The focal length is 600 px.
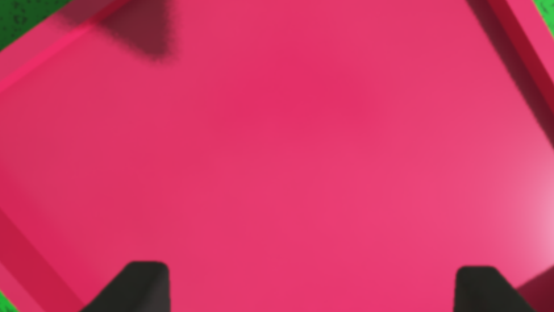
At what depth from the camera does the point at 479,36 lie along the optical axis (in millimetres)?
213

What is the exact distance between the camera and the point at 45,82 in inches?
8.78

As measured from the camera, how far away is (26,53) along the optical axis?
19.9 cm

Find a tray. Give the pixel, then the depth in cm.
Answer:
(296, 144), 22.6 cm

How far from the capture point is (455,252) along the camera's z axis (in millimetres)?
237

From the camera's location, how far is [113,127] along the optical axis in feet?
0.744

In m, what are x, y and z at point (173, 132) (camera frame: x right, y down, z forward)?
(-0.038, -0.009, 0.227)

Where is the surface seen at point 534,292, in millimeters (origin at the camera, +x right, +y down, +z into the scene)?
(106, 56, 241)

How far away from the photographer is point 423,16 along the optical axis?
0.695 feet

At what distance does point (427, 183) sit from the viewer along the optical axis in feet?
0.752

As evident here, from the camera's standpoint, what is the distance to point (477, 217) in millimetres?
232
